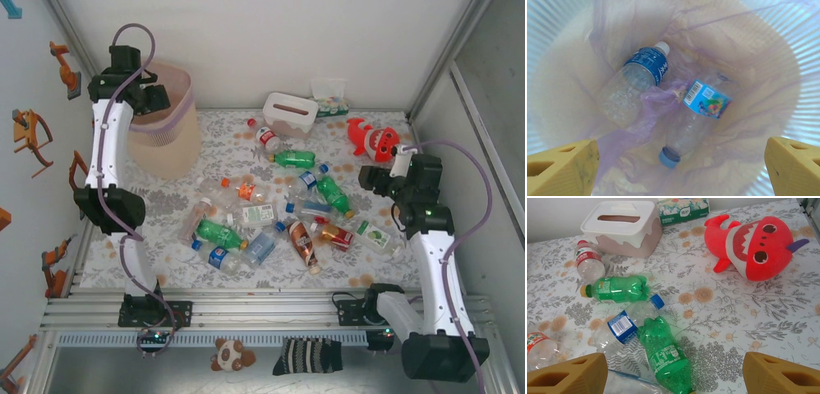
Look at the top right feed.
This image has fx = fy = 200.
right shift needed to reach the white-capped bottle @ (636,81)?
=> No
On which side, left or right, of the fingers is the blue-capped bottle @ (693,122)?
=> Right
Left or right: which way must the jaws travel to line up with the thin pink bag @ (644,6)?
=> Left
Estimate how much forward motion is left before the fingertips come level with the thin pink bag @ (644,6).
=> About 20.4 cm
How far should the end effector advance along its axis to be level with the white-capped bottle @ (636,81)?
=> About 19.6 cm
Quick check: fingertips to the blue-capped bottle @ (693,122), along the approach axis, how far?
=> About 15.6 cm
